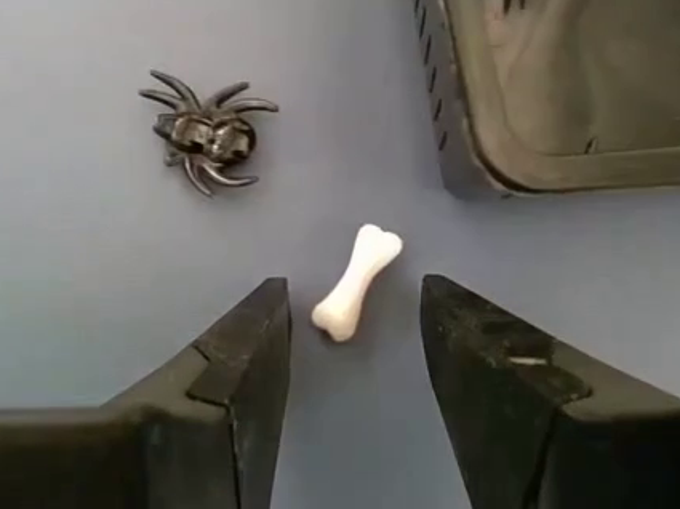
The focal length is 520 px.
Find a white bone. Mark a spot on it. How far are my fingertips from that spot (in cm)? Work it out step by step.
Where the fingertips would meet: pixel (351, 309), depth: about 10.9 cm
White bone: pixel (360, 284), depth: about 11.1 cm
Forward = object depth - fingertip depth = 11.1 - 10.9 = 0.2 cm
Right of the fingertips: about 0.2 cm
Down from the fingertips: about -0.5 cm
Straight-line distance = sqrt(forward^2 + right^2 + down^2) = sqrt(0.2^2 + 0.2^2 + (-0.5)^2) = 0.6 cm
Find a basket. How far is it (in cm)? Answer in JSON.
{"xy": [624, 79], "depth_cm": 12.7}
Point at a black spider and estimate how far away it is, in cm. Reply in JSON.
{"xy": [205, 130], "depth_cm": 11.8}
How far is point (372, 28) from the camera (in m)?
0.130
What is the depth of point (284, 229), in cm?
11.6
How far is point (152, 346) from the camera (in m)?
0.109
